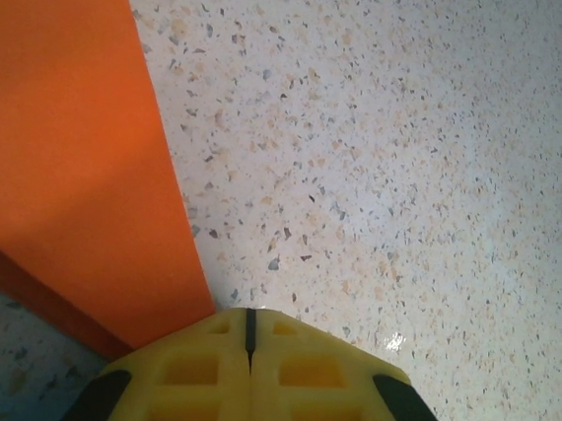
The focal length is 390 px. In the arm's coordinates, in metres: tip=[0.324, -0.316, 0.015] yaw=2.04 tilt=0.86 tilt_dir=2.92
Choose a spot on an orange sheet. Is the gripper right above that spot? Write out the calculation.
Orange sheet: at (54, 189)
Spot straight below the gripper: (237, 326)
Error right in the image ≈ -0.047 m
Error up in the image ≈ 0.029 m
Image right, in the arm's axes = (cos(yaw), sin(yaw)) = (cos(2.04), sin(2.04)) = (-0.452, 0.892)
Image up, in the arm's axes = (-sin(yaw), cos(yaw)) = (-0.892, -0.452)
Move = error right · image right + error up · image up = -0.047 · (-0.452, 0.892) + 0.029 · (-0.892, -0.452) = (-0.005, -0.055) m
Goal = tip + move = (0.324, -0.316) + (-0.005, -0.055) = (0.319, -0.371) m
Length of the move = √((-0.005)² + (-0.055)²) = 0.055 m
Lined up (within 0.02 m)? 0.055 ≥ 0.02, so no
